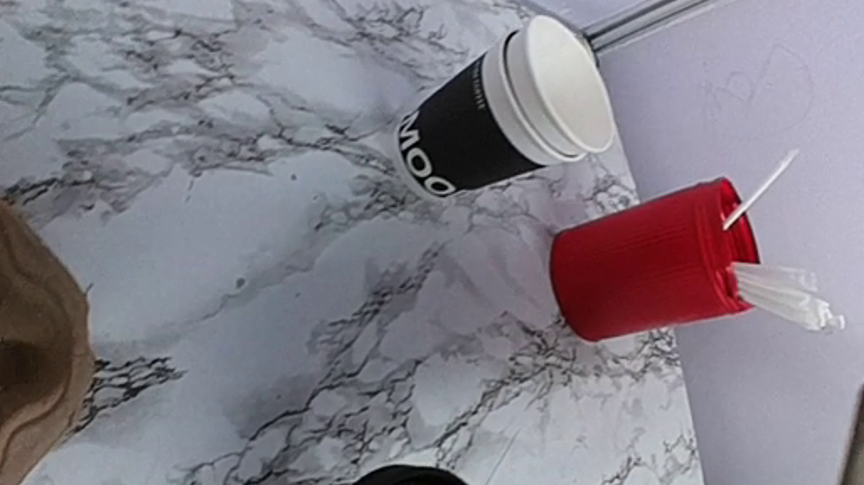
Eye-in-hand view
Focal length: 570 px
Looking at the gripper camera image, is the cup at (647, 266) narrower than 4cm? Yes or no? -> No.
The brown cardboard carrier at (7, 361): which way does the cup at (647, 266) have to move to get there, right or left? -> left
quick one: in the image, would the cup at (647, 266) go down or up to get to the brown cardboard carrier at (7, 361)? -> down
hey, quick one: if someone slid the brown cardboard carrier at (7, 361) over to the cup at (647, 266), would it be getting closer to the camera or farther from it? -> farther
